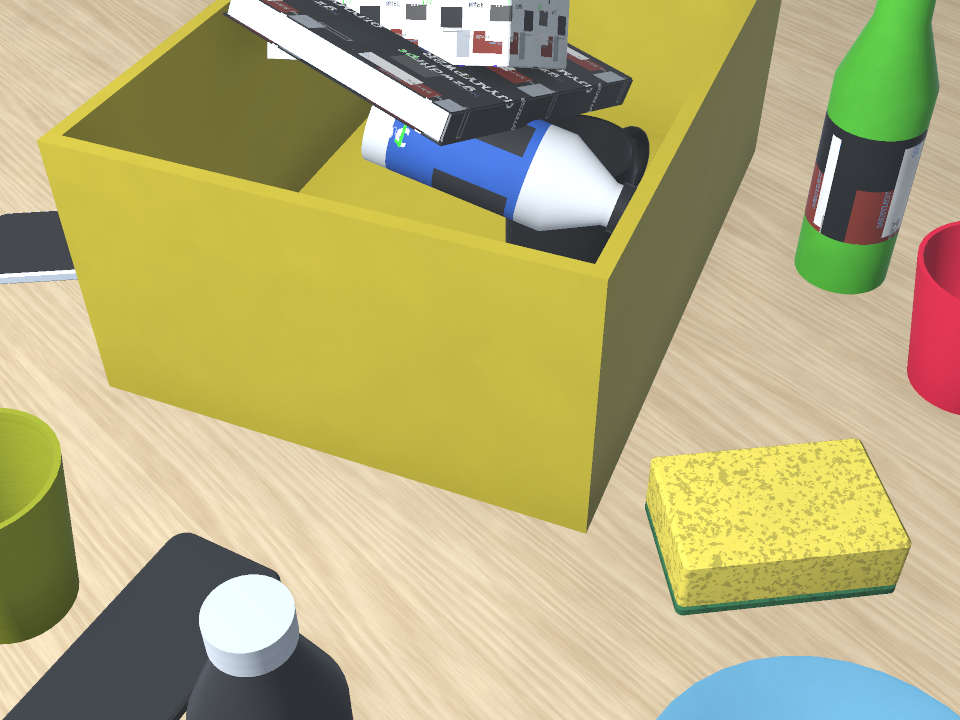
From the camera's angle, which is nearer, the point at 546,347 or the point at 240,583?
the point at 240,583

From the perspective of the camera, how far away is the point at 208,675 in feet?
1.274

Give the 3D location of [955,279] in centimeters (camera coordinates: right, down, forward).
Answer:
(28.2, -4.8, 70.5)

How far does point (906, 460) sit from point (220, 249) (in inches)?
15.37

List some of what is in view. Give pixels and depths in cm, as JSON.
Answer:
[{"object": "bottle", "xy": [507, 172], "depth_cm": 66.3}]

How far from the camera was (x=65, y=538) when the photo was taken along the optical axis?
562 millimetres

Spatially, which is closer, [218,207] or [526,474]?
[218,207]

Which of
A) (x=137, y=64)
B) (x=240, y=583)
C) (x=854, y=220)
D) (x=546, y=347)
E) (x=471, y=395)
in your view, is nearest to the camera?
(x=240, y=583)

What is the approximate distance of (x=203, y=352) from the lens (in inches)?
25.74

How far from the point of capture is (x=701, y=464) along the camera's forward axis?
60.8 cm

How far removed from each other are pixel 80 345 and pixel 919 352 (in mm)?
504

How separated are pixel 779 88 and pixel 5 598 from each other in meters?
0.707

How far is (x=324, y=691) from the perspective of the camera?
397 mm

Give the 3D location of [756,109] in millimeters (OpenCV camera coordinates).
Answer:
(196, -177, 841)

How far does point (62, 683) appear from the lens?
0.550 m

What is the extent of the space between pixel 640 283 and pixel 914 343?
202 millimetres

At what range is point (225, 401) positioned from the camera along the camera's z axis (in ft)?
2.214

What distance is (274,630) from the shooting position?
0.369 m
